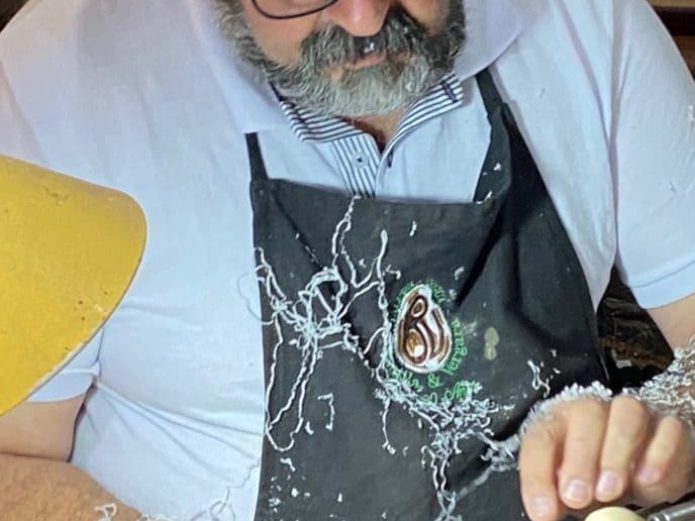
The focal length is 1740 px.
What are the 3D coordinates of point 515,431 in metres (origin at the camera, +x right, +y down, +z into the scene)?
(0.13, 0.13, 1.36)

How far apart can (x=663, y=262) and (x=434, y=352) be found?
28 cm

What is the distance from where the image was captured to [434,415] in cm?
134

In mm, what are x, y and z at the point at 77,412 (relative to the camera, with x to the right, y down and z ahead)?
(-211, 119, 1389)

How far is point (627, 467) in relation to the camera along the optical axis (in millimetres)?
1188

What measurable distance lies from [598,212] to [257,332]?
329 millimetres

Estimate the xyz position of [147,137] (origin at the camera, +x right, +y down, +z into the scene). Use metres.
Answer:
(-0.15, -0.09, 1.36)

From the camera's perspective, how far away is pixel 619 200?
1.50 m

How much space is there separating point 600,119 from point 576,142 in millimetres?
30

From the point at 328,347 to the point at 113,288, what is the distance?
1.93ft

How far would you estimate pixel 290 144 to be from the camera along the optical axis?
4.48ft

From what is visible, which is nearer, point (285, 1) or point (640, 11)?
point (285, 1)

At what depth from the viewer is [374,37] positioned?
50.7 inches

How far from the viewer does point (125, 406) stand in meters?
1.38

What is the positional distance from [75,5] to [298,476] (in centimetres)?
41

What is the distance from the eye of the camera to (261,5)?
4.22ft

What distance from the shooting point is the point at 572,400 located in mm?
1261

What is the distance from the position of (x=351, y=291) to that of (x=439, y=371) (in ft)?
0.31

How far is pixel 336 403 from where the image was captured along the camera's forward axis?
52.5 inches
